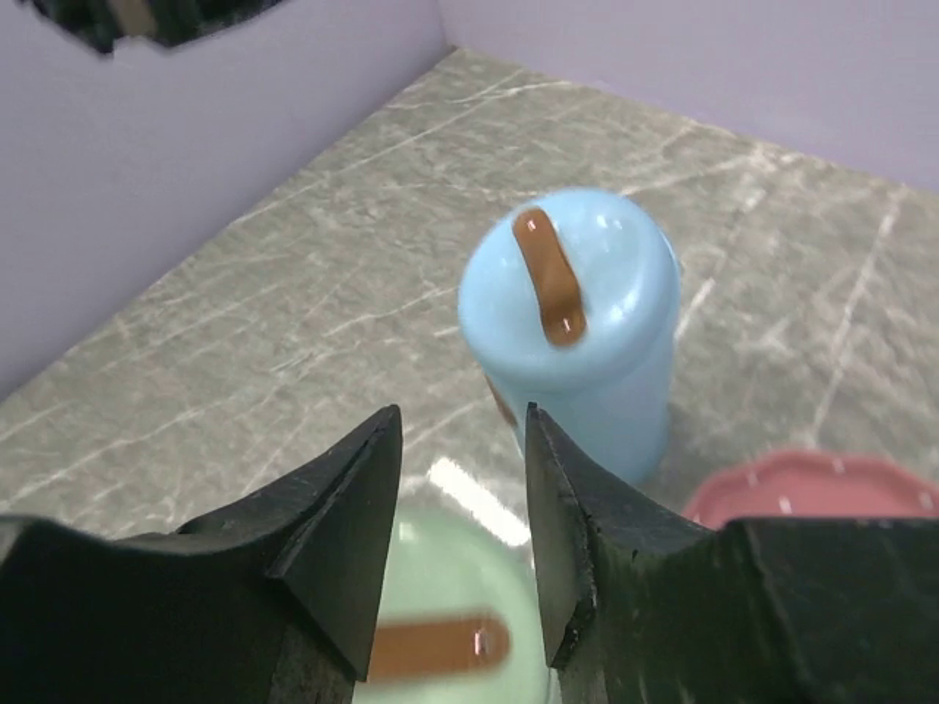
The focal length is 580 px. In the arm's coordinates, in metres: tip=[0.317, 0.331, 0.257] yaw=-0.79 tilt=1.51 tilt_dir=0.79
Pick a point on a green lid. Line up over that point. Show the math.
Green lid: at (448, 568)
Spot straight below the gripper: (572, 618)
Offset right in the picture ≈ -0.026 m
Offset up in the picture ≈ -0.014 m (measured parallel to the ground, though from here the point appears above the landing spot)
Picture right, in the arm's axes = (cos(yaw), sin(yaw)) = (cos(-0.79), sin(-0.79)) = (0.704, -0.710)
Picture up, in the arm's axes = (-sin(yaw), cos(yaw)) = (0.710, 0.704)
Move = offset right * picture right + offset up * picture up = -0.026 * (0.704, -0.710) + (-0.014) * (0.710, 0.704) = (-0.028, 0.009) m
New position = tip + move = (0.317, 0.331) + (-0.028, 0.009) = (0.289, 0.340) m
Length of the move = sqrt((-0.028)^2 + 0.009^2) = 0.029 m
Lined up before the move (within 0.02 m)? 0.029 >= 0.02, so no
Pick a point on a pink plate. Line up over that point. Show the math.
Pink plate: at (790, 483)
Spot straight below the gripper: (572, 618)
Offset right in the picture ≈ 0.139 m
Offset up in the picture ≈ 0.068 m
Picture right, in the arm's axes = (cos(yaw), sin(yaw)) = (cos(-0.79), sin(-0.79)) = (0.704, -0.710)
Picture up, in the arm's axes = (-sin(yaw), cos(yaw)) = (0.710, 0.704)
Move = offset right * picture right + offset up * picture up = 0.139 * (0.704, -0.710) + 0.068 * (0.710, 0.704) = (0.146, -0.051) m
New position = tip + move = (0.317, 0.331) + (0.146, -0.051) = (0.463, 0.280) m
Length of the move = sqrt(0.146^2 + (-0.051)^2) = 0.155 m
Lined up before the move (within 0.02 m)? 0.155 >= 0.02, so no
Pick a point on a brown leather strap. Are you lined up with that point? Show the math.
Brown leather strap: at (546, 260)
Spot straight below the gripper: (572, 618)
Offset right in the picture ≈ 0.021 m (measured parallel to the ground, though from here the point appears left of the landing spot)
Offset up in the picture ≈ 0.113 m
Picture right, in the arm's axes = (cos(yaw), sin(yaw)) = (cos(-0.79), sin(-0.79)) = (0.704, -0.710)
Picture up, in the arm's axes = (-sin(yaw), cos(yaw)) = (0.710, 0.704)
Move = offset right * picture right + offset up * picture up = 0.021 * (0.704, -0.710) + 0.113 * (0.710, 0.704) = (0.095, 0.065) m
New position = tip + move = (0.317, 0.331) + (0.095, 0.065) = (0.412, 0.396) m
Length of the move = sqrt(0.095^2 + 0.065^2) = 0.115 m
Lined up (within 0.02 m)? 0.115 >= 0.02, so no
